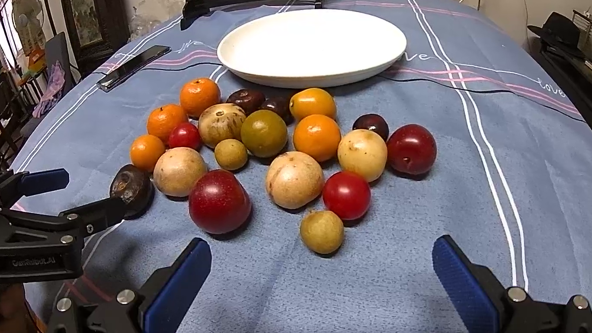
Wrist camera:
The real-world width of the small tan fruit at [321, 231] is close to 1.1 inches.
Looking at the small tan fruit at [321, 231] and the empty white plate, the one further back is the empty white plate.
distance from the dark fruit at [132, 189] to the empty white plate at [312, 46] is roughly 11.8 inches
